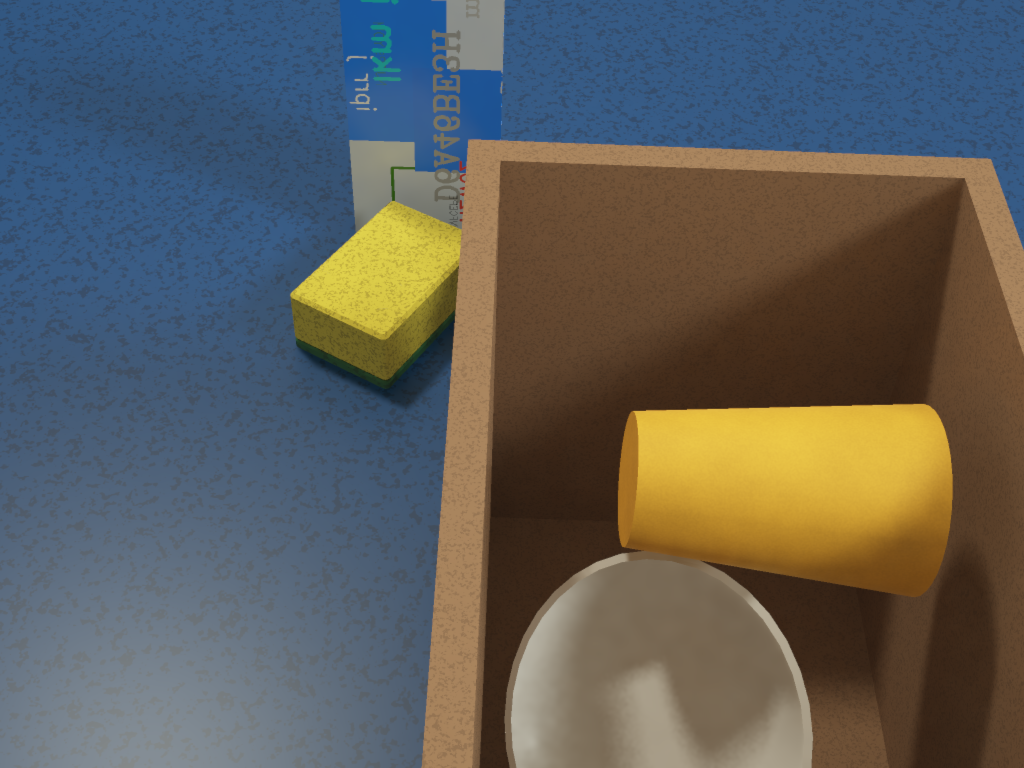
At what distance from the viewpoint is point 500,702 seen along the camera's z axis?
0.60 m

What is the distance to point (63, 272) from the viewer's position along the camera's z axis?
2.577ft

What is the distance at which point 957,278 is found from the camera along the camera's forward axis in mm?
516

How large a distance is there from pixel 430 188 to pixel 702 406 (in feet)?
0.84

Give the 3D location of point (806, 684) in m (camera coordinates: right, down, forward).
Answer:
(0.132, 0.134, 0.609)

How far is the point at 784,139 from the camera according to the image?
0.89 meters

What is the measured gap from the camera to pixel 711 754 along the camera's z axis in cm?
48.6

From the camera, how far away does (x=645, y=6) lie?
3.289ft

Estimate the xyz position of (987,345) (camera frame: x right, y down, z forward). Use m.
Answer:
(0.168, -0.014, 0.481)

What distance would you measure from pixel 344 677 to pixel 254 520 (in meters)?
0.10

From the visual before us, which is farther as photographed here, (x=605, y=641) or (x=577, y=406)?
(x=577, y=406)

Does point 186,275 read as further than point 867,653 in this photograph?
Yes

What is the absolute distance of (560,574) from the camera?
0.65 meters

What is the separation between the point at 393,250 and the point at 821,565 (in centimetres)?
36.3

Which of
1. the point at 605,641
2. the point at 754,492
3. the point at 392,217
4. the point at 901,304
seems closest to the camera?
the point at 754,492

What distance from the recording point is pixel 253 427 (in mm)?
708

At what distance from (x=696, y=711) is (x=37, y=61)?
0.68m
